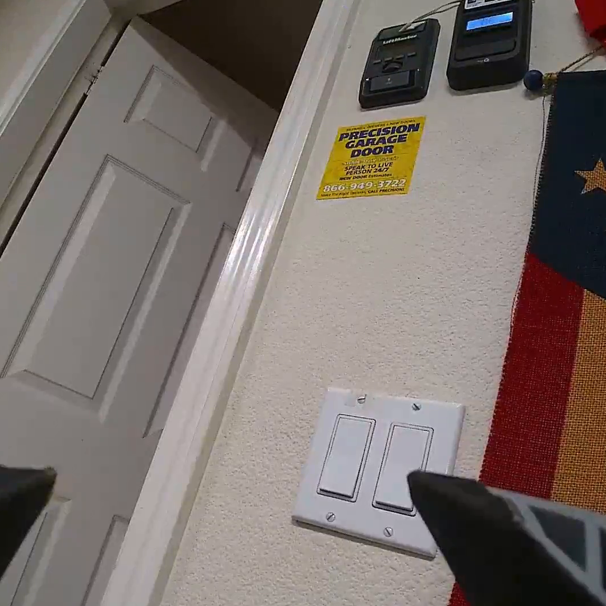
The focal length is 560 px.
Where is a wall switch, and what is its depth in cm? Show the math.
Pixel: (371, 436)
Edge pixels: (363, 538), (393, 396)
Apparent size = √((393 − 363)² + (538 − 396)²) = 145 px
Physical size ≈ 11.0 cm
Distance = focal length × physical size / apparent size = 560 × 11.0 / 145 = 42.5 cm
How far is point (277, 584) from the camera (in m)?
0.42
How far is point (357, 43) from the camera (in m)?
0.67
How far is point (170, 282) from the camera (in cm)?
138.4
